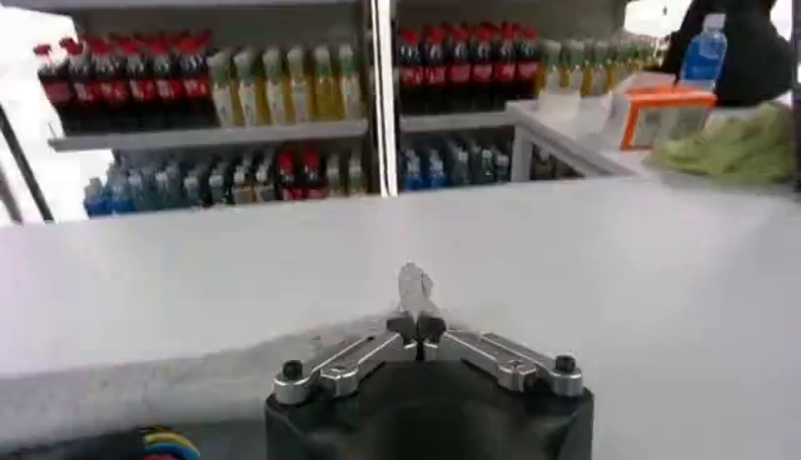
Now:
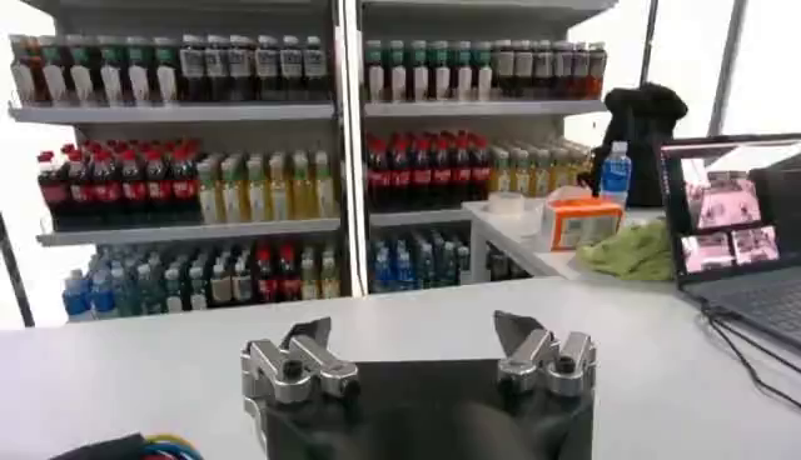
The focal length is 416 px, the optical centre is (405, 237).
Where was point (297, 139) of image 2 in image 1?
[317, 30]
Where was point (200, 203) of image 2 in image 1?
[214, 103]
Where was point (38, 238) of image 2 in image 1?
[49, 142]
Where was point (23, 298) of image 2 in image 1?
[42, 203]
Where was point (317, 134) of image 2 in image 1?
[340, 24]
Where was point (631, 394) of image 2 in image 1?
[758, 311]
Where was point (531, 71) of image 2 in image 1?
out of view
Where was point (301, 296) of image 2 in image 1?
hidden
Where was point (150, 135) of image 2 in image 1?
[155, 27]
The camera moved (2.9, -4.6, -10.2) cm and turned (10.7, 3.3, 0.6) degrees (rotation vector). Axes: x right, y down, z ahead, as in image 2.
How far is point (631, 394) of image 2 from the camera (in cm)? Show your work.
In image 1: (758, 311)
Lens distortion: small
Corrected for the turn = (758, 311) rotated by (-10.7, -3.3, -0.6) degrees = (736, 386)
Disparity in x = 736 − 631 = 105 px
Pixels from centre = 736 − 405 = 331 px
Depth = (focal length × move right − pixels from centre × move ahead) ÷ disparity = (416 × 2.9 − 331 × (-10.2)) ÷ 105 = (1206.4 − (-3376.2)) ÷ 105 = 4582.6 ÷ 105 = 43.6 cm
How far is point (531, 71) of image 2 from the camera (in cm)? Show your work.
In image 1: out of view, so can't triangulate
Depth by eye ≈ 139.6 cm
